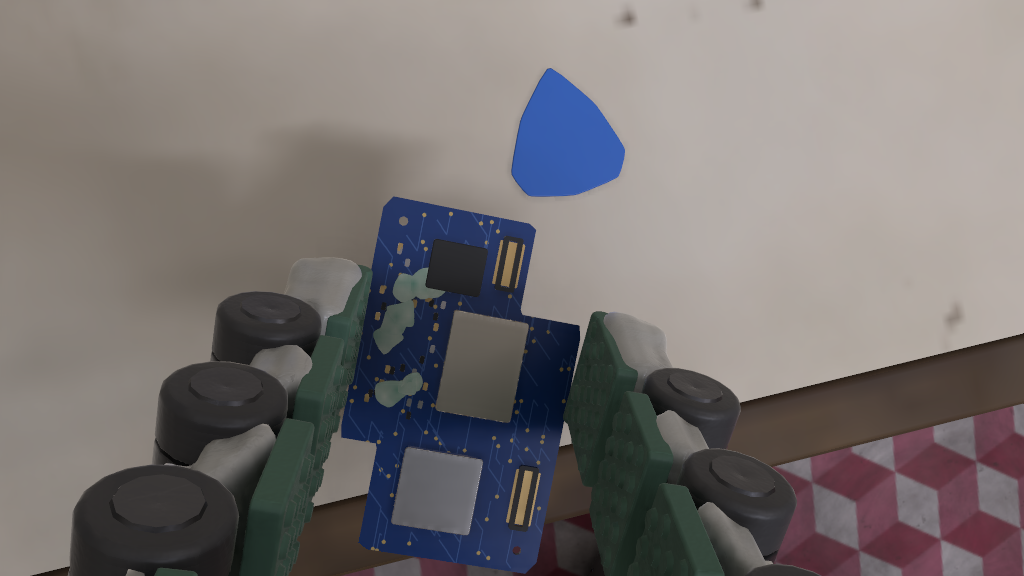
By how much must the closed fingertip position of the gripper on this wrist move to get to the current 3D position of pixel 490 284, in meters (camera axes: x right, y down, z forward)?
(0.003, -0.018, 0.021)

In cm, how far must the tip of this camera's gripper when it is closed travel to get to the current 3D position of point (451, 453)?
2.5

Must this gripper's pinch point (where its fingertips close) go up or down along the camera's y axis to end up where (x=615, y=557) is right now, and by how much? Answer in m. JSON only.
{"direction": "down", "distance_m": 0.020}

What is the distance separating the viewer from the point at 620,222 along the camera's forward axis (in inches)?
8.57

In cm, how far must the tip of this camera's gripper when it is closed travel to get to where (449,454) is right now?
2.4

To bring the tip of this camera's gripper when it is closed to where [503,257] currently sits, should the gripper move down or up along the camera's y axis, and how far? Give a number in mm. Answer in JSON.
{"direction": "up", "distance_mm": 23}

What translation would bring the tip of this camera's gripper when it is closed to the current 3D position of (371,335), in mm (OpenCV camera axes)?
(-19, -9, 19)

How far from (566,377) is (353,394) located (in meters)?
0.039

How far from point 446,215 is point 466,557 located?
6.3cm

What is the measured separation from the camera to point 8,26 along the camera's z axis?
0.656 feet

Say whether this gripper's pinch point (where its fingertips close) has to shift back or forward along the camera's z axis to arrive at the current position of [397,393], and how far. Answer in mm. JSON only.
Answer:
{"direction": "forward", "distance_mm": 19}

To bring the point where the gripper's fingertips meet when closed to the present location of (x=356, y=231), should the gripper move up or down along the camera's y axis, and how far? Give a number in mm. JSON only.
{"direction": "up", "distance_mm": 30}

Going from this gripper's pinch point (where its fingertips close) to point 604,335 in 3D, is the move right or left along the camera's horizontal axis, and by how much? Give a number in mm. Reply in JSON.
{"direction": "right", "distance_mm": 22}

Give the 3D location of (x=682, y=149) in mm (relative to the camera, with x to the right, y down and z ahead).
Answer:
(40, -33, 219)

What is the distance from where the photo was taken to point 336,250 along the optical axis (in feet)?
0.690

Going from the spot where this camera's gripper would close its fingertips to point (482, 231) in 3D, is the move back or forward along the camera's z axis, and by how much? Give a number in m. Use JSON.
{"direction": "forward", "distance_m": 0.020}

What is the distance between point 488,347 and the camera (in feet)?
0.552

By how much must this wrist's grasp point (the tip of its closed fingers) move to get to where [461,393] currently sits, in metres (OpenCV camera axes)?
(-0.003, 0.002, 0.019)

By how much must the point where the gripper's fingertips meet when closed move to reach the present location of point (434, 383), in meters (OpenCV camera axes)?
(-0.008, 0.000, 0.020)

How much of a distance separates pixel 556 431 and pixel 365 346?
39 mm
